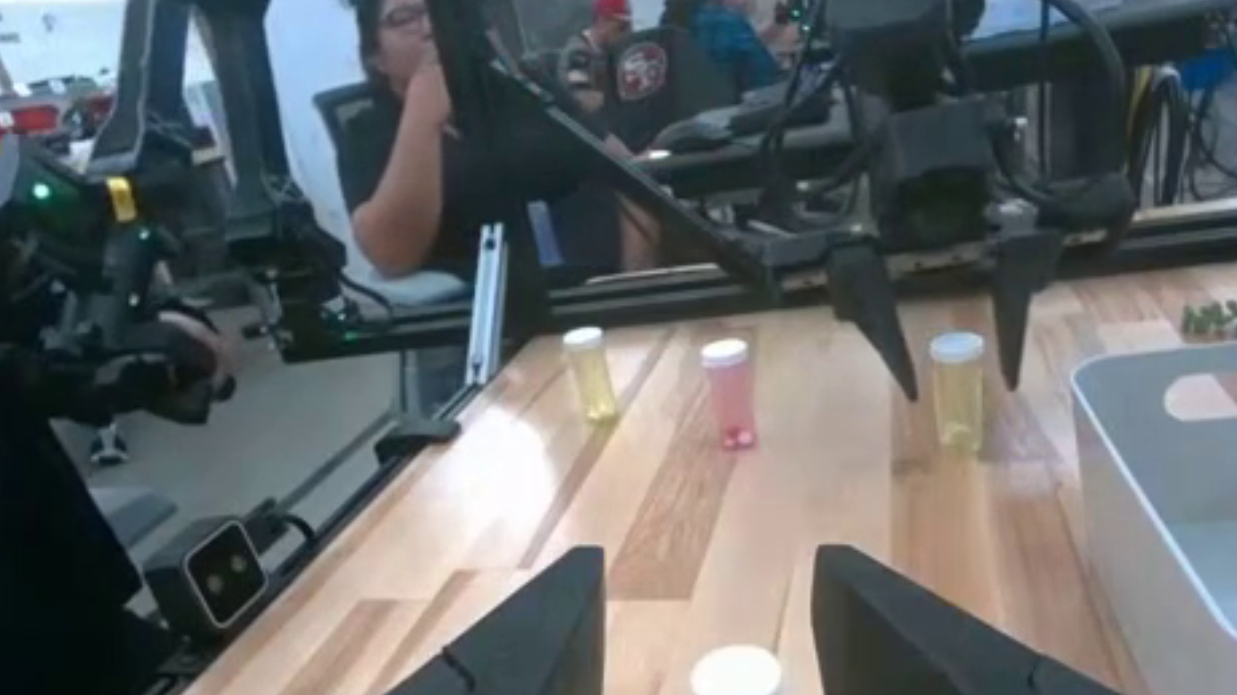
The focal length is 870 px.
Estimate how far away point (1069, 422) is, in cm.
47.0
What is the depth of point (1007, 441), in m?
0.465
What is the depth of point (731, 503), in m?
0.466
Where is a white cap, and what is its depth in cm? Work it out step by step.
Pixel: (736, 674)
Edges: (690, 682), (779, 682)
Span in the image = 779 - 690 = 89 px
Physical span ≈ 2.6 cm
Distance = focal length · physical span / span in the image = 870 · 2.6 / 89 = 25.4 cm
